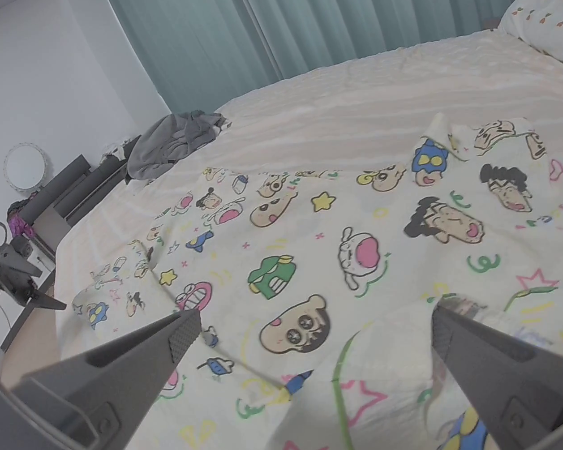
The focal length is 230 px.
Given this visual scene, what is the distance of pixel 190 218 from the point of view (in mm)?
377

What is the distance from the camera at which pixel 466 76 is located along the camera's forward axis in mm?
309

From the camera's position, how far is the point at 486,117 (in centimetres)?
21.6

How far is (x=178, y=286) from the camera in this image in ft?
0.825

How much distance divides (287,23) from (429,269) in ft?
5.427

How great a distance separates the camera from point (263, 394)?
0.128 meters

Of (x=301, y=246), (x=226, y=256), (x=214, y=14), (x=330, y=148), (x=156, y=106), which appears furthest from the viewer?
(x=156, y=106)

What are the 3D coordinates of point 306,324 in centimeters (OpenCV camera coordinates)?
(1.7, 7.2, 16.2)

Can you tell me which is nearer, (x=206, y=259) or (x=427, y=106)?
(x=206, y=259)

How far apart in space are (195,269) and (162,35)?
2462mm

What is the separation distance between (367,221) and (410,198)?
0.044 metres

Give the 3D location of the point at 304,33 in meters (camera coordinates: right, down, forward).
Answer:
(0.122, -1.194, 1.160)

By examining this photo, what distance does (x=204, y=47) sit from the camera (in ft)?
5.065

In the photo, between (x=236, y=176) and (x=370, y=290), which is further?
(x=236, y=176)

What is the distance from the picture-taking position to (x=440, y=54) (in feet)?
1.539

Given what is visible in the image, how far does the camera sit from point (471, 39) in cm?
47.9

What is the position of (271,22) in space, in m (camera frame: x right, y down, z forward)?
(-0.097, -1.316, 1.184)

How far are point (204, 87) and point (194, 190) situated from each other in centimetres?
195.4

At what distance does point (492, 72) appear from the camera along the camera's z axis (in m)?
0.278

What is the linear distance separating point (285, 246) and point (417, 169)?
0.150m

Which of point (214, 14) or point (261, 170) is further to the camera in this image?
point (214, 14)

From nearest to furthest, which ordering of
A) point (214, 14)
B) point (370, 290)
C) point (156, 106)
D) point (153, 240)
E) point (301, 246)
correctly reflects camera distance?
point (370, 290) → point (301, 246) → point (153, 240) → point (214, 14) → point (156, 106)

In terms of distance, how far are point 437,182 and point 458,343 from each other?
0.515 ft
